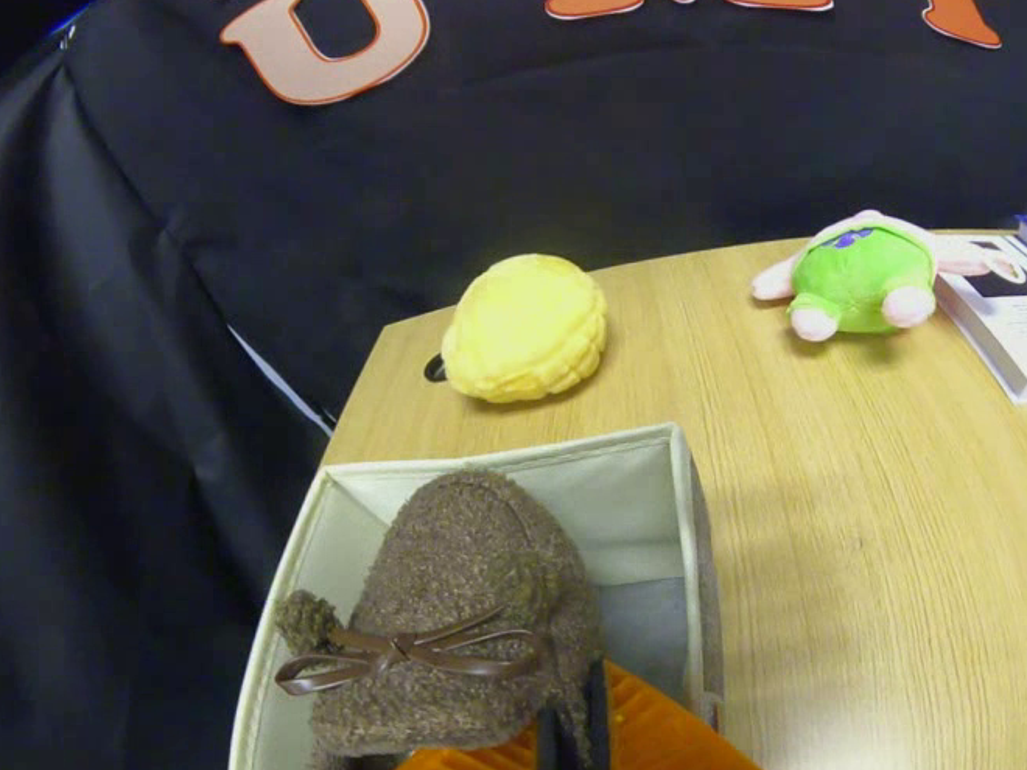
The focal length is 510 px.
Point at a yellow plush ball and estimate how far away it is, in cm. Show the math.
Location: (523, 339)
Endpoints: (450, 328), (606, 328)
Size in pixels = 606 - 450 = 156 px
Physical size ≈ 13.8 cm
Depth = focal length * physical size / size in pixels = 510 * 13.8 / 156 = 45.1 cm
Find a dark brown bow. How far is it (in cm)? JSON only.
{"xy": [433, 646], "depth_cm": 12.3}
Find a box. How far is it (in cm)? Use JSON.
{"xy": [613, 483], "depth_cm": 22.0}
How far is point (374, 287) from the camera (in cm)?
73.3
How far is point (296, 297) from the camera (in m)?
0.742
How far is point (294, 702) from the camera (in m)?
0.180
